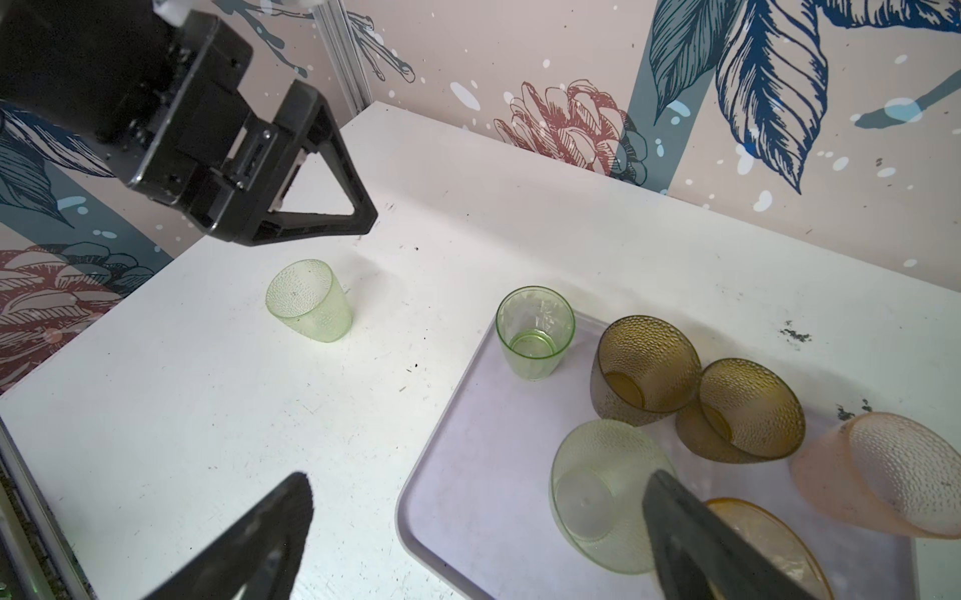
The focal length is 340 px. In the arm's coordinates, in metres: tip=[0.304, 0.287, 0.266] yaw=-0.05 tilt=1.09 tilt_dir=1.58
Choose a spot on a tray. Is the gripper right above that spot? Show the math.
Tray: pixel (475, 523)
Going straight down, the gripper lands at: (505, 529)
Error right in the image ≈ -0.026 m
Error up in the image ≈ 0.005 m
Image right, in the arm's axes = (cos(yaw), sin(yaw)) = (cos(-0.05), sin(-0.05)) = (0.999, -0.050)
Image up, in the arm's axes = (-sin(yaw), cos(yaw)) = (0.050, 0.999)
Move = error right * image right + error up * image up = -0.026 * (0.999, -0.050) + 0.005 * (0.050, 0.999) = (-0.026, 0.006) m
Goal = tip + move = (0.304, 0.287) + (-0.026, 0.006) = (0.278, 0.293) m
Distance to move = sqrt((-0.026)^2 + 0.006^2) = 0.027 m
Lined up (within 0.02 m)? 0.027 >= 0.02, so no
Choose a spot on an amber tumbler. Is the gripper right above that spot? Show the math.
Amber tumbler: pixel (645, 369)
Going straight down, the gripper lands at: (505, 529)
Error right in the image ≈ 0.143 m
Error up in the image ≈ 0.119 m
Image right, in the arm's axes = (cos(yaw), sin(yaw)) = (cos(-0.05), sin(-0.05)) = (0.999, -0.050)
Image up, in the arm's axes = (-sin(yaw), cos(yaw)) = (0.050, 0.999)
Move = error right * image right + error up * image up = 0.143 * (0.999, -0.050) + 0.119 * (0.050, 0.999) = (0.149, 0.112) m
Goal = tip + move = (0.304, 0.287) + (0.149, 0.112) = (0.453, 0.399) m
Distance to move = sqrt(0.149^2 + 0.112^2) = 0.186 m
Lined up (within 0.02 m)? 0.186 >= 0.02, so no
